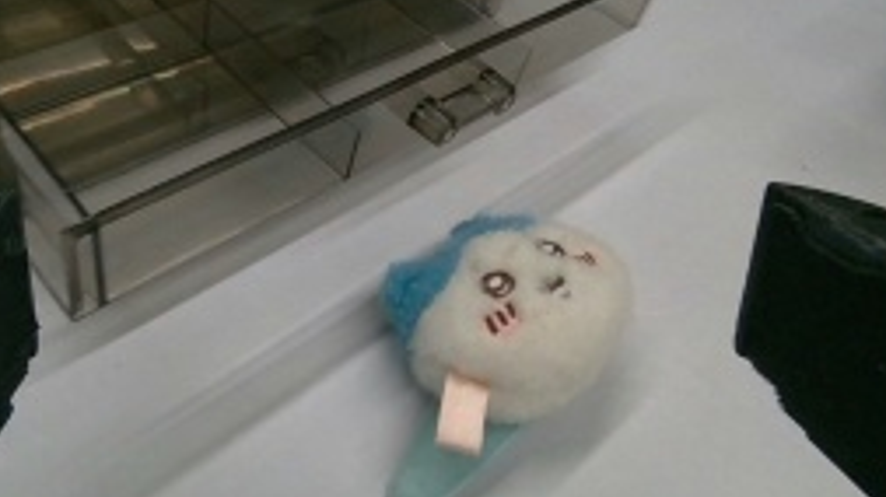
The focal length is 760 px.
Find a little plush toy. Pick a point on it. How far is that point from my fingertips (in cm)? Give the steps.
Where the fingertips would meet: pixel (401, 257), depth ≈ 11.4 cm
Little plush toy: pixel (509, 302), depth ≈ 18.2 cm
Ahead = object depth - fingertip depth = 18.2 - 11.4 = 6.8 cm
Right of the fingertips ≈ 3.2 cm
Down from the fingertips ≈ 1.5 cm
Distance = sqrt(ahead^2 + right^2 + down^2) = sqrt(6.8^2 + 3.2^2 + 1.5^2) = 7.7 cm
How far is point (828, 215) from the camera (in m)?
0.080
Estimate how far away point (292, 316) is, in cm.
21.0
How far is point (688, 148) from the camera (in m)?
0.291
